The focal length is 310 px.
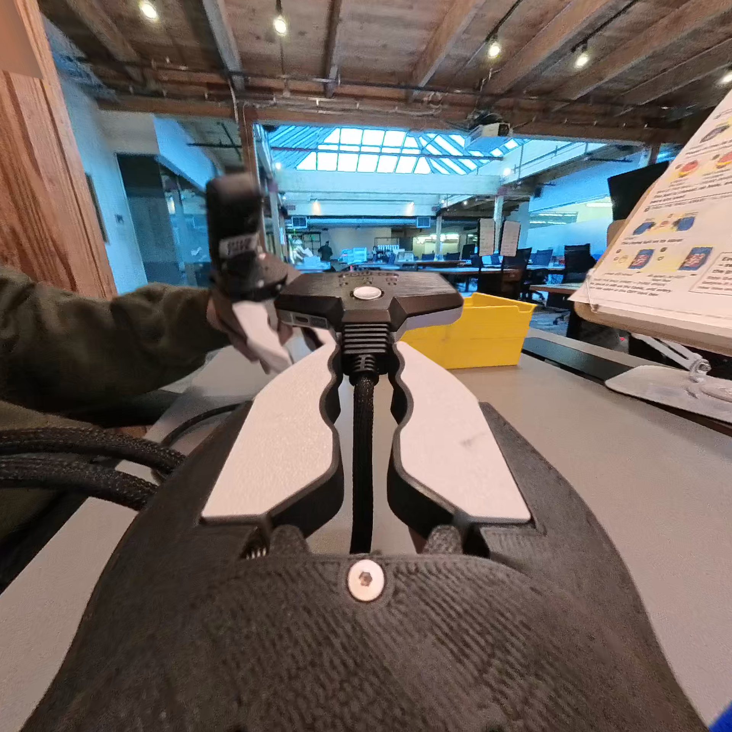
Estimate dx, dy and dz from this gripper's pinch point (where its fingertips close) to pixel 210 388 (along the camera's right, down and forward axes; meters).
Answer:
(-0.224, 0.041, 0.297)

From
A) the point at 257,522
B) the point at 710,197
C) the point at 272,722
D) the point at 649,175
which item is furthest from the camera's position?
the point at 649,175

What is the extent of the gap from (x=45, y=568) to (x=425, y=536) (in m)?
0.244

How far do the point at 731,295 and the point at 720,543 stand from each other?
0.243 meters

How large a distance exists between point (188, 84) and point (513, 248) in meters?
4.595

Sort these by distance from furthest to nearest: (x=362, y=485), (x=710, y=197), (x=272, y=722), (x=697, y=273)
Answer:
(x=710, y=197)
(x=697, y=273)
(x=362, y=485)
(x=272, y=722)

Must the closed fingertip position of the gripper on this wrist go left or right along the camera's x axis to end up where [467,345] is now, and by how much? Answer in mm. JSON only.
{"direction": "right", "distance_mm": 162}

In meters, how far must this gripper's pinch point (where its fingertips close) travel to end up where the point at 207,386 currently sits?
0.387

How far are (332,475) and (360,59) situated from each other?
567.9 cm

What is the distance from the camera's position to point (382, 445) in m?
0.301

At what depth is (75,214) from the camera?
0.711 m

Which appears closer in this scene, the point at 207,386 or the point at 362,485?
the point at 362,485

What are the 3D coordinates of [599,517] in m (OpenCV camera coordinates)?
(0.162, 0.105, 0.212)

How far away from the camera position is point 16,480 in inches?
2.72

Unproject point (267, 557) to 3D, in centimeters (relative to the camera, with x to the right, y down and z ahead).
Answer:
(-1.7, 3.3, 5.3)

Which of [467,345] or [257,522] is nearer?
[257,522]

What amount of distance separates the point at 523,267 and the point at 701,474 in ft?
12.977

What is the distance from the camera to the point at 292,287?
0.165m

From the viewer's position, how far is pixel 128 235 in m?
4.401

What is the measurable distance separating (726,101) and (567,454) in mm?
518

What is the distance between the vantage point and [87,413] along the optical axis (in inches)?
14.49

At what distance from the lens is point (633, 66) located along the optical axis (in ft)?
13.939

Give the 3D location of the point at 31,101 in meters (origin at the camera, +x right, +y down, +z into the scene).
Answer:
(-0.674, -0.533, 0.619)

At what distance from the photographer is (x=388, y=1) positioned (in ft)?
10.465

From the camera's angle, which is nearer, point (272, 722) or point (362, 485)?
point (272, 722)

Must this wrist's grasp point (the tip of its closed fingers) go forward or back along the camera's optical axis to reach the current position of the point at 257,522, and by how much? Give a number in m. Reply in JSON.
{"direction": "back", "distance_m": 0.082}

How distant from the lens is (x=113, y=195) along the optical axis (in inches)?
161.52
